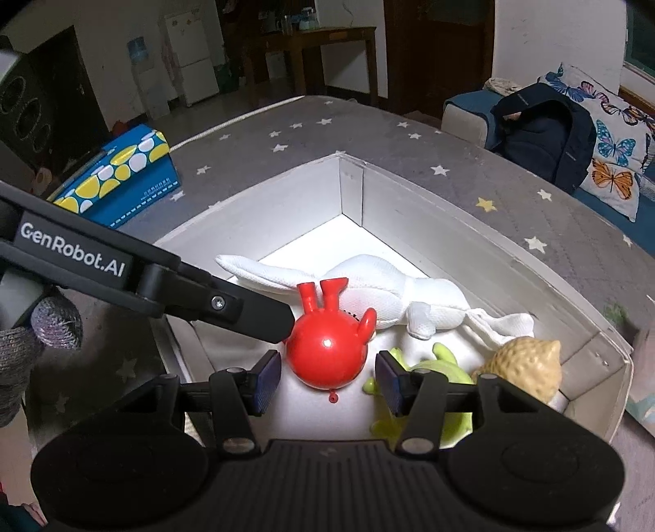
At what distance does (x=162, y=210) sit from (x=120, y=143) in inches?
5.89

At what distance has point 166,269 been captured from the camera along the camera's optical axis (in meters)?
0.076

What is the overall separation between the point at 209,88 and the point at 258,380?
4.528 metres

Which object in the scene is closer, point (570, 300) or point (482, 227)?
point (570, 300)

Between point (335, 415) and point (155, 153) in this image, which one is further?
point (155, 153)

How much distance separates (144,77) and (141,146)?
170.47 inches

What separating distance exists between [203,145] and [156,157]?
18.1 centimetres

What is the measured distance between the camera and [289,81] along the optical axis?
3164mm

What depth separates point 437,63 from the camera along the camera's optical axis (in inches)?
66.54

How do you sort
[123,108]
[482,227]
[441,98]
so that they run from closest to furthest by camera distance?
[482,227] < [441,98] < [123,108]

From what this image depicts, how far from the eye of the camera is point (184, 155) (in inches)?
18.80

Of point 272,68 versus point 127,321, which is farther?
point 272,68

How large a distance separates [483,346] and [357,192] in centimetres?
16.5

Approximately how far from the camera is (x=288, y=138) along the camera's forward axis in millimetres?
458

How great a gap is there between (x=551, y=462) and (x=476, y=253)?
16.7 centimetres

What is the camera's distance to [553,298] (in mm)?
145

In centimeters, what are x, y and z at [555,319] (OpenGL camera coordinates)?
(14.1, -2.2, -14.8)

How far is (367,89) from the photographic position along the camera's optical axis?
2197mm

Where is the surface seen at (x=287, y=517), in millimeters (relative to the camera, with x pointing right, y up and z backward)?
(-6, -37, -37)

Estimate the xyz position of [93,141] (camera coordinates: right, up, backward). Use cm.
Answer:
(-321.1, 195.9, -291.6)

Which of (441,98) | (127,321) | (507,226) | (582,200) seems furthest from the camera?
(441,98)

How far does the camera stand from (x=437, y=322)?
0.600 feet

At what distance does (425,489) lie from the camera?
0.137 feet
